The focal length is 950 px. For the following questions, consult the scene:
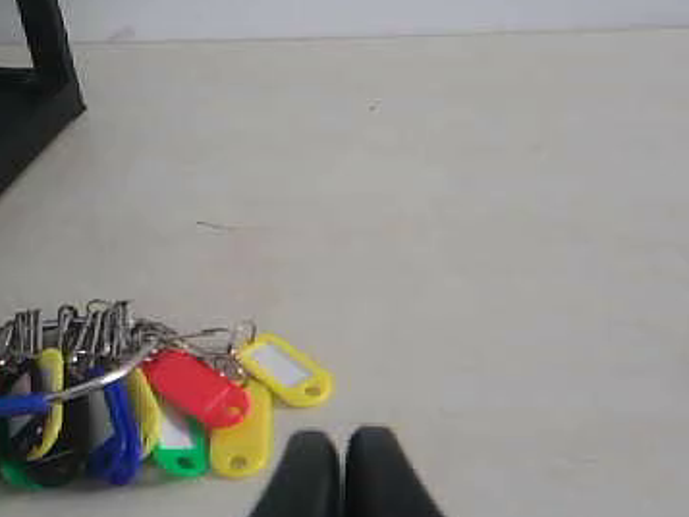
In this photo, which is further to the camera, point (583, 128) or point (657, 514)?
point (583, 128)

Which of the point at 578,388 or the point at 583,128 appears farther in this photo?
the point at 583,128

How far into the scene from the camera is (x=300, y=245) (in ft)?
1.53

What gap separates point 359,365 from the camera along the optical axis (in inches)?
15.58

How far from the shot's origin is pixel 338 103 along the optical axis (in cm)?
59.0

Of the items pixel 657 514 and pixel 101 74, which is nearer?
pixel 657 514

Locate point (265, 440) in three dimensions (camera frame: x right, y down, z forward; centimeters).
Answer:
(-3.0, 6.9, 36.0)

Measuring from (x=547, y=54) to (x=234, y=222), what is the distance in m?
0.26

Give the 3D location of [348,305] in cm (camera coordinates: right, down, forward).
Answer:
(0.2, 2.1, 42.7)

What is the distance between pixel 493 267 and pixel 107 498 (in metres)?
0.20

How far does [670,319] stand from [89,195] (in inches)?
11.99

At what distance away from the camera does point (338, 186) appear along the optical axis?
20.09 inches

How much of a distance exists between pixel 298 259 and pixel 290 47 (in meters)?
0.25

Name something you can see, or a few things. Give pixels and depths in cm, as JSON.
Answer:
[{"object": "desk", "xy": [661, 305], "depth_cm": 41.5}]

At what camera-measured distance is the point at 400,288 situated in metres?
0.43

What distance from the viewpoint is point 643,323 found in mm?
406

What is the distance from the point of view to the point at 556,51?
2.066 feet

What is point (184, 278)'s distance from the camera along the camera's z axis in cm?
45.1
